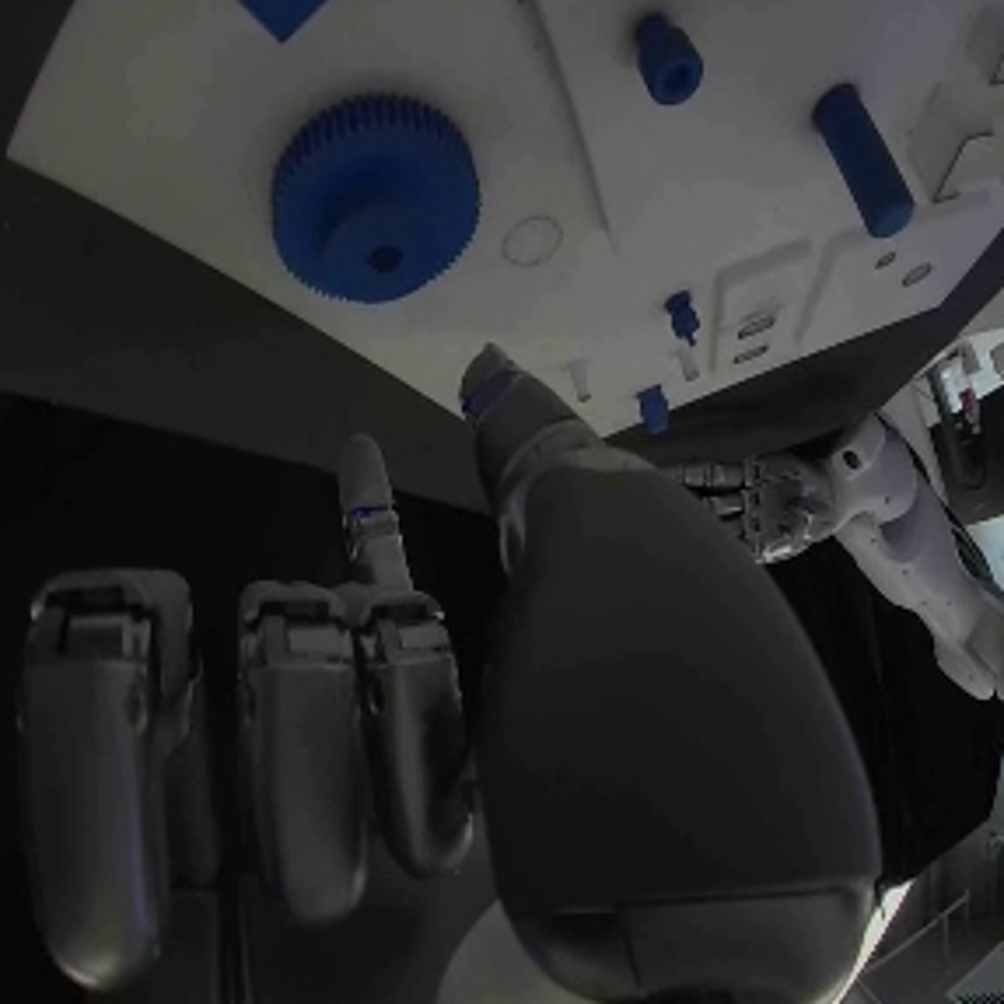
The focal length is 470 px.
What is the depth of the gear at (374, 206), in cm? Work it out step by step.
True size: about 5.0 cm
Edge pixels: (374, 96), (374, 302)
Size in pixels = 302 - 96 = 206 px
Distance = focal length * true size / size in pixels = 470 * 5.0 / 206 = 11.4 cm
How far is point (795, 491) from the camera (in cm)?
37.5
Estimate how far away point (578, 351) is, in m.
0.246
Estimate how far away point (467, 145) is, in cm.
11.3
